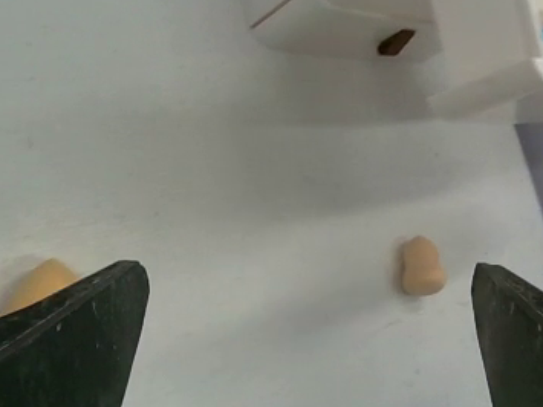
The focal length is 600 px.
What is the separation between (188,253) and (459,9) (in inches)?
9.56

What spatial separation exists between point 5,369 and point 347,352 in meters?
0.42

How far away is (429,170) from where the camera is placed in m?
0.62

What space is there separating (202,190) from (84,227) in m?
0.09

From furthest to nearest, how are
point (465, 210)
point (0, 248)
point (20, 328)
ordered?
point (465, 210) → point (0, 248) → point (20, 328)

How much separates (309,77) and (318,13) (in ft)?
0.26

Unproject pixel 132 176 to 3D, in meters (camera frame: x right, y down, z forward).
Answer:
(-0.092, -0.018, 0.410)

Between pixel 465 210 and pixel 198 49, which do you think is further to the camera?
pixel 465 210

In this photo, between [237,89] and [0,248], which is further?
[237,89]

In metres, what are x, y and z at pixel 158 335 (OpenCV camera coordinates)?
(-0.072, 0.085, 0.391)

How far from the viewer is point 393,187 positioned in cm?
57.9

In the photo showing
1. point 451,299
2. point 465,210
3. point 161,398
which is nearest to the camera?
point 161,398

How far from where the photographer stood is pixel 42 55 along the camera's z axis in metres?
0.39

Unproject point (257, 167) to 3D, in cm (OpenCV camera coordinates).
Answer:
(-1.0, -2.8, 47.9)

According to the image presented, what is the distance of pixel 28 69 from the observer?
386 millimetres

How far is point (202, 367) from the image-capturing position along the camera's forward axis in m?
0.40

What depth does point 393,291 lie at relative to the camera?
1.771ft

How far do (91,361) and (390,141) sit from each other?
0.51 metres

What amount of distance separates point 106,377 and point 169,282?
0.917ft

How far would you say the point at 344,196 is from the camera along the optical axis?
0.53 metres

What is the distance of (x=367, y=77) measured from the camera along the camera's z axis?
1.964 feet

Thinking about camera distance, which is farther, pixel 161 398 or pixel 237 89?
pixel 237 89

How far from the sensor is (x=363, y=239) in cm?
53.2
